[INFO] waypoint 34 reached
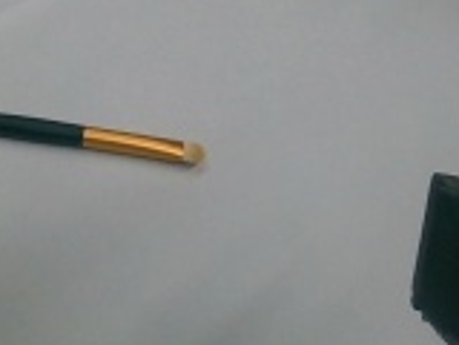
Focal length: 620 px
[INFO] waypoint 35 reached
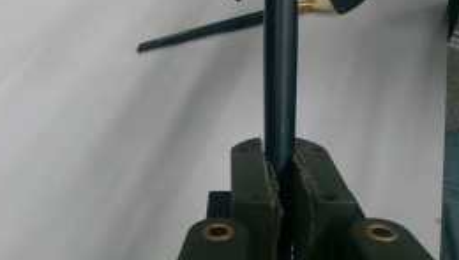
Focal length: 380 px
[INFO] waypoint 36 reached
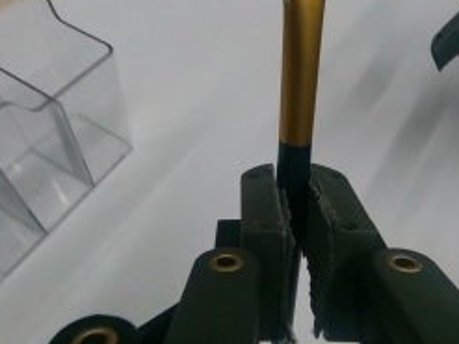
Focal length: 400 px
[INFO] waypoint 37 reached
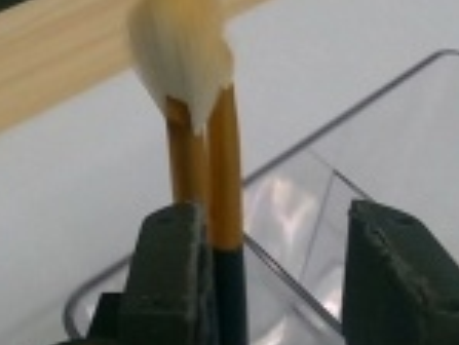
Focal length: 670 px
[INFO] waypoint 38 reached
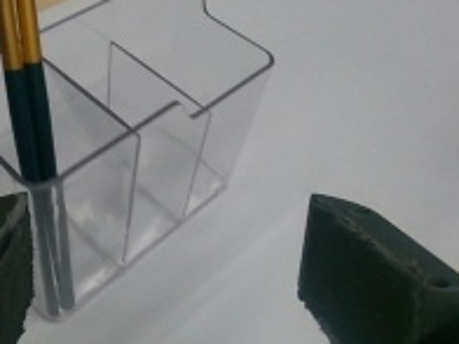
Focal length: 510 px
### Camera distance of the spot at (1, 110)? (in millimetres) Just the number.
191

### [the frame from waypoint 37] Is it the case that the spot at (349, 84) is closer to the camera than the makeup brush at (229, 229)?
No

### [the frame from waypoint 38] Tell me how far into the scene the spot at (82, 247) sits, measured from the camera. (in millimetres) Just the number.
190

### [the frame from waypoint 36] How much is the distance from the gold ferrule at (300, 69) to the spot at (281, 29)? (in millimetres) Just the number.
318

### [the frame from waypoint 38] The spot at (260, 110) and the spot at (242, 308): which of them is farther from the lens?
spot at (260, 110)

